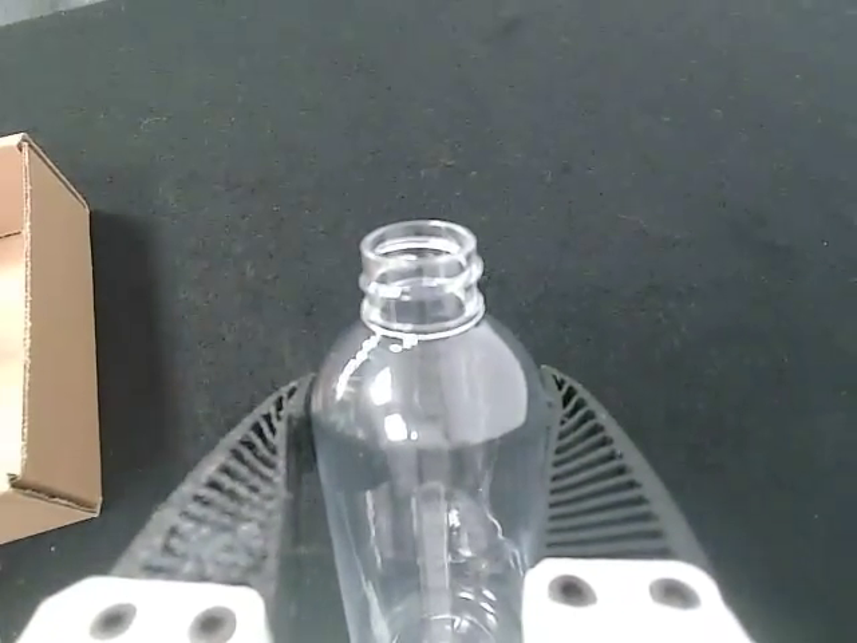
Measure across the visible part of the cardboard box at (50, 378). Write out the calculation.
Real span ≈ 15.5 cm
Endpoints: (50, 164), (50, 528)
Span in the image = 528 - 164 = 364 px
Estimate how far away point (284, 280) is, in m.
0.272
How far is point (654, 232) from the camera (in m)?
0.262
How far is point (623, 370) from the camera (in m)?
0.236
